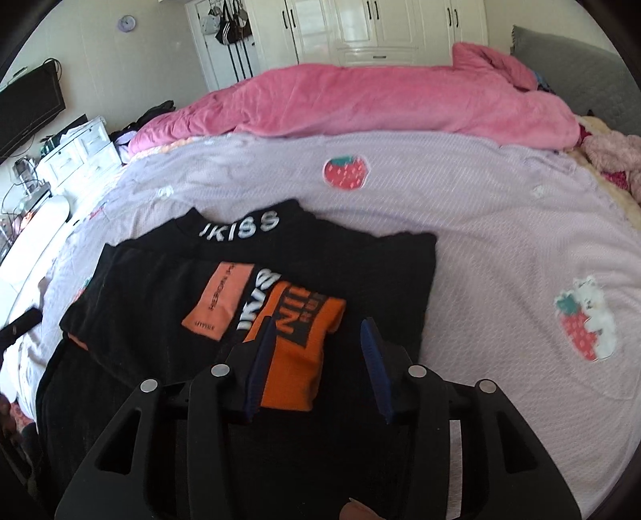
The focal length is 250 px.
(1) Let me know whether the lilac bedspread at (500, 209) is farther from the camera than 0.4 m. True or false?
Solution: false
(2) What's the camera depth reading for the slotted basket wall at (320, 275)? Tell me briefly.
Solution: No slotted basket wall in view, so I can't say.
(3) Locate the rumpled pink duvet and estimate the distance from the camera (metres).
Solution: (381, 99), 0.318 m
